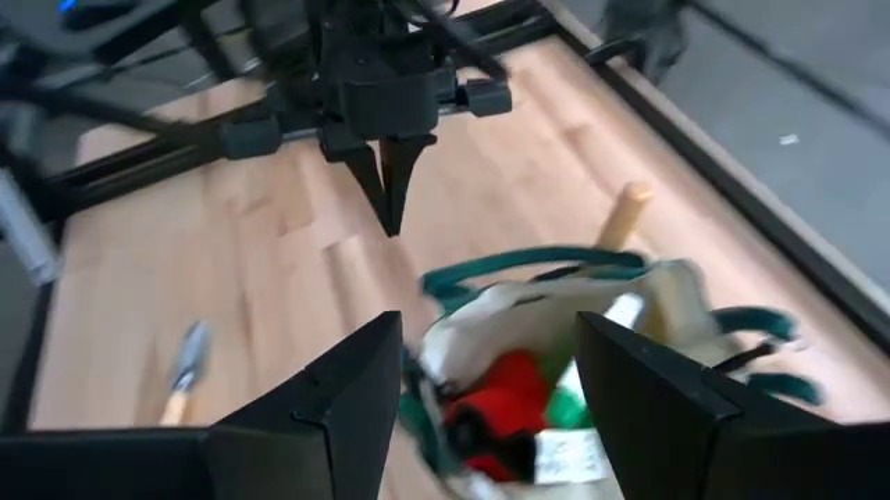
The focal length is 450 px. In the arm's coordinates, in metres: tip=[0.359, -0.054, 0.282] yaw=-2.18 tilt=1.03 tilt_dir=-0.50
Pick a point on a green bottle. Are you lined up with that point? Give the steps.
Green bottle: pixel (566, 415)
Where the gripper would land if it went straight down: (530, 466)
Error right in the picture ≈ 0.020 m
Error up in the picture ≈ 0.017 m
Picture right, in the arm's axes = (cos(yaw), sin(yaw)) = (cos(-2.18), sin(-2.18)) = (-0.572, -0.820)
Picture up, in the arm's axes = (-sin(yaw), cos(yaw)) = (0.820, -0.572)
Move = error right × picture right + error up × picture up = 0.020 × (-0.572, -0.820) + 0.017 × (0.820, -0.572) = (0.003, -0.026) m
Target = tip + move = (0.359, -0.054) + (0.003, -0.026) = (0.362, -0.080) m
Length of the move = √(0.003² + (-0.026)²) = 0.026 m
Lined up (within 0.02 m)? 0.026 ≥ 0.02, so no
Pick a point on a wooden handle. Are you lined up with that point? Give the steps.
Wooden handle: pixel (634, 196)
Where the gripper would land if it went straight down: (530, 466)
Error right in the picture ≈ 0.079 m
Error up in the picture ≈ 0.139 m
Picture right, in the arm's axes = (cos(yaw), sin(yaw)) = (cos(-2.18), sin(-2.18)) = (-0.572, -0.820)
Picture up, in the arm's axes = (-sin(yaw), cos(yaw)) = (0.820, -0.572)
Move = error right × picture right + error up × picture up = 0.079 × (-0.572, -0.820) + 0.139 × (0.820, -0.572) = (0.069, -0.144) m
Target = tip + move = (0.359, -0.054) + (0.069, -0.144) = (0.428, -0.198) m
Length of the move = √(0.069² + (-0.144)²) = 0.160 m
Lined up (within 0.02 m)? 0.160 ≥ 0.02, so no
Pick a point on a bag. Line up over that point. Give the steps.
Bag: pixel (505, 317)
Where the gripper would land if it went straight down: (530, 466)
Error right in the picture ≈ -0.008 m
Error up in the picture ≈ 0.093 m
Picture right, in the arm's axes = (cos(yaw), sin(yaw)) = (cos(-2.18), sin(-2.18)) = (-0.572, -0.820)
Picture up, in the arm's axes = (-sin(yaw), cos(yaw)) = (0.820, -0.572)
Move = error right × picture right + error up × picture up = -0.008 × (-0.572, -0.820) + 0.093 × (0.820, -0.572) = (0.081, -0.047) m
Target = tip + move = (0.359, -0.054) + (0.081, -0.047) = (0.440, -0.101) m
Length of the move = √(0.081² + (-0.047)²) = 0.094 m
Lined up before the move (within 0.02 m)? 0.094 ≥ 0.02, so no
